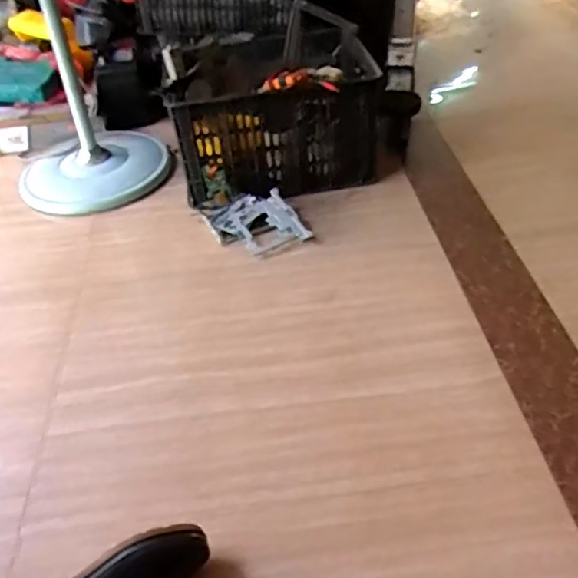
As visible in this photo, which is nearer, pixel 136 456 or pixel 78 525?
pixel 78 525

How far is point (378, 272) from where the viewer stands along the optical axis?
4.117 feet

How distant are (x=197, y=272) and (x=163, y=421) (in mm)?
390

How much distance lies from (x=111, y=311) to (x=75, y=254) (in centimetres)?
24.8

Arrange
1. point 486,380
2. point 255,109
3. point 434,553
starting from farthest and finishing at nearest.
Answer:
point 255,109 → point 486,380 → point 434,553

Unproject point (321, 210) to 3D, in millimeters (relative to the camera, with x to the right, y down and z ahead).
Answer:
(80, -193, 1469)

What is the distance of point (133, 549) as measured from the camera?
0.772 m

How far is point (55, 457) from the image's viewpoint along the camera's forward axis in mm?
969

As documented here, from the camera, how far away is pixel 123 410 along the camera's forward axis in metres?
1.036

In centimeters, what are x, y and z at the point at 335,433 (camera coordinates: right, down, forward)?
(7.7, 23.9, 98.9)

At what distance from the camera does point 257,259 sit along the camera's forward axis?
4.377 feet

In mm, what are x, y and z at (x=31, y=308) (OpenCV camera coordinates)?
(-534, 40, 1240)

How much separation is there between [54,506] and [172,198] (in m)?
0.854

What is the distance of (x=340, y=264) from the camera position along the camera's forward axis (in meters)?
1.284

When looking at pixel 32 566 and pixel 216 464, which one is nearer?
pixel 32 566

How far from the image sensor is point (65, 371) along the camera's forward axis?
110.2 centimetres

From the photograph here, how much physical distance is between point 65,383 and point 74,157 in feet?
2.725

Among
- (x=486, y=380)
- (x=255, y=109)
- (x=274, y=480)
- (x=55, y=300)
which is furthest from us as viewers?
(x=255, y=109)

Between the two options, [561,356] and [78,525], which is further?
[561,356]

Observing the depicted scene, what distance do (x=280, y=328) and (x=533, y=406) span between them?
47.3cm

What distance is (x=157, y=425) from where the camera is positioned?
100.6cm

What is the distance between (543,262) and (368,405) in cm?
55.4

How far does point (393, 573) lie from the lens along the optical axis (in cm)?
81.1
